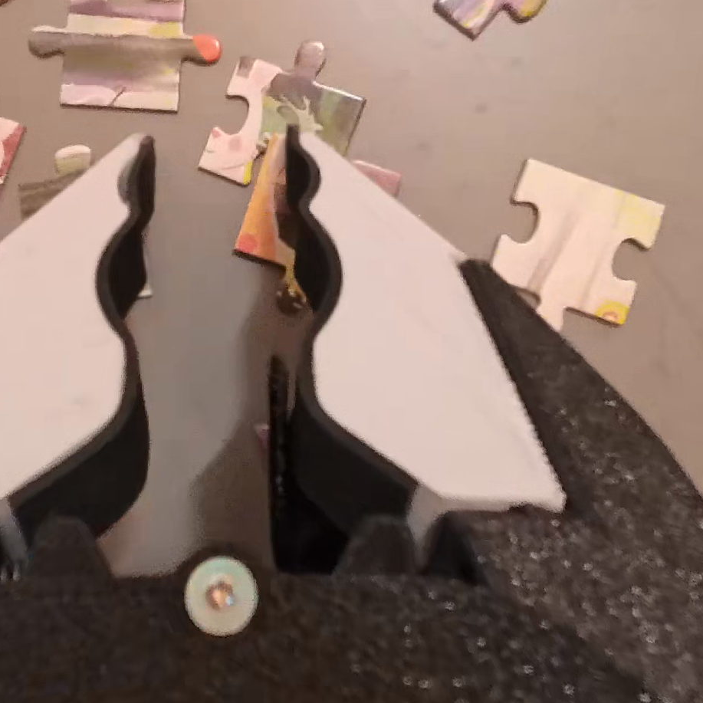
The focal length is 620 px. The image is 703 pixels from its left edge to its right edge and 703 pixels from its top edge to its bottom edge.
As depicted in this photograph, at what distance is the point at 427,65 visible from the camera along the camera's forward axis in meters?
0.151

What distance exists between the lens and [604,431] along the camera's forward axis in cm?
8.0

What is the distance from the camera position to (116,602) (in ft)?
0.179

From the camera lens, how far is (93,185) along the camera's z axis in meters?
0.101

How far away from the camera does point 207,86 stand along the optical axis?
5.70 inches

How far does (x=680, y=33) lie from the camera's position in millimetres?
158

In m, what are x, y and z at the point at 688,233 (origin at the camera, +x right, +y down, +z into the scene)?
(0.079, -0.032, 0.167)

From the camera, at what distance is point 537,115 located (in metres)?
0.157

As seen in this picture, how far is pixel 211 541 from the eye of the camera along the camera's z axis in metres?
0.164

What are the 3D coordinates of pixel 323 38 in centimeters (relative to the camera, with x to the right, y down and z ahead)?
(-0.7, -8.1, 14.6)

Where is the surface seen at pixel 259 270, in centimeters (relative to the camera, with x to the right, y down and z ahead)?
(-2.4, -2.2, 15.4)

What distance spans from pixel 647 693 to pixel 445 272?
5.3 centimetres

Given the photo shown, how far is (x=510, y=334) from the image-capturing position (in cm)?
8.9
